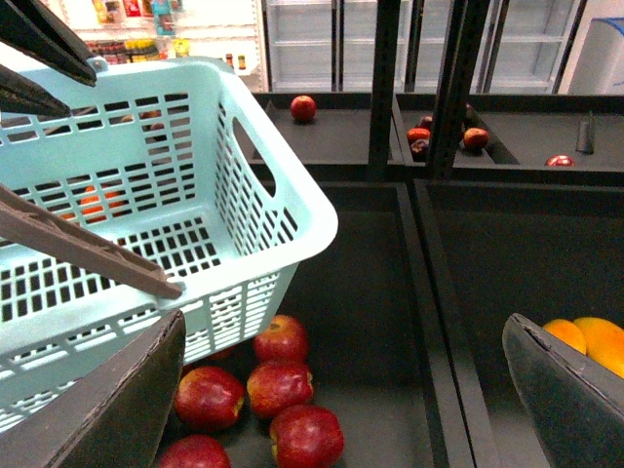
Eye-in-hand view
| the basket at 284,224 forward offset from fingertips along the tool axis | 22.6cm. |
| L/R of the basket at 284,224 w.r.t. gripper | Left. |
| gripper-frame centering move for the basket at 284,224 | 3.4cm to the left / 9.1cm down. |
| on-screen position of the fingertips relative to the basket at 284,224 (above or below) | Below. |
